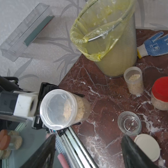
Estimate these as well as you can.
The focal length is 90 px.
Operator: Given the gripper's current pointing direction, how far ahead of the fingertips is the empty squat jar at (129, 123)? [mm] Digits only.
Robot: 232
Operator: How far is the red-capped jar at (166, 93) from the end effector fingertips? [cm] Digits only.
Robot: 29.3
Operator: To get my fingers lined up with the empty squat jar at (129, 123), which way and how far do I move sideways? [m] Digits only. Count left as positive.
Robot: -0.177
